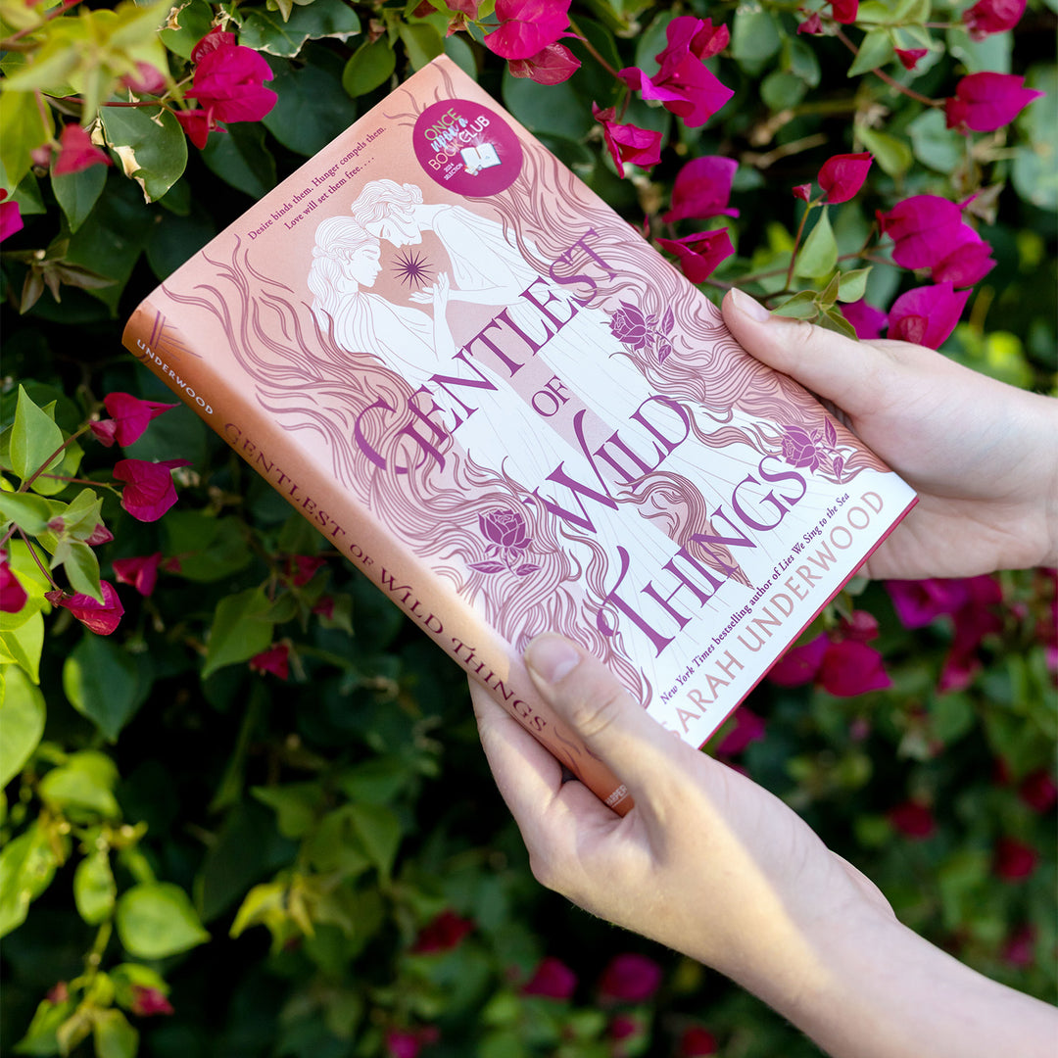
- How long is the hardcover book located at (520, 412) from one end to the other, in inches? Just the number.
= 8.7
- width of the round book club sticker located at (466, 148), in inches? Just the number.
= 1.5
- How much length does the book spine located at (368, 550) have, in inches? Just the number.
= 8.6
